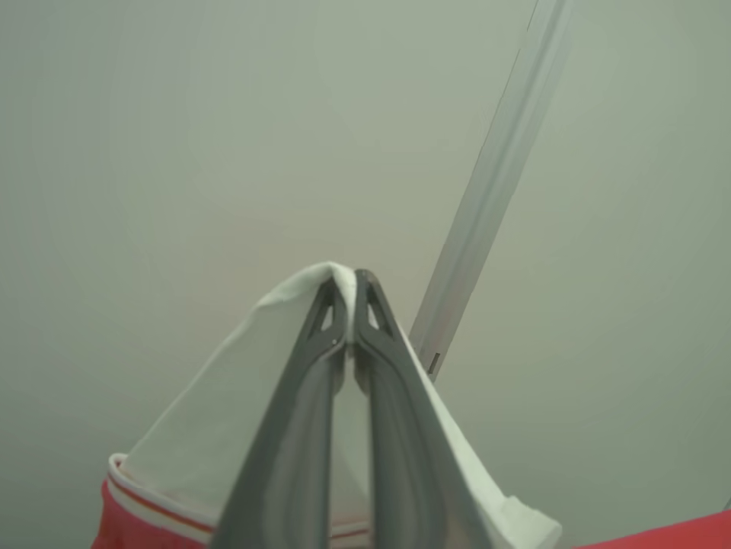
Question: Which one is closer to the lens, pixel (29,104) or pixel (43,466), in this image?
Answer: Pixel (29,104)

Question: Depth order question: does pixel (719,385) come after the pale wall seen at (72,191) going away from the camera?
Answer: Yes

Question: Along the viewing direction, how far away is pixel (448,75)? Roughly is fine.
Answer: 17 in

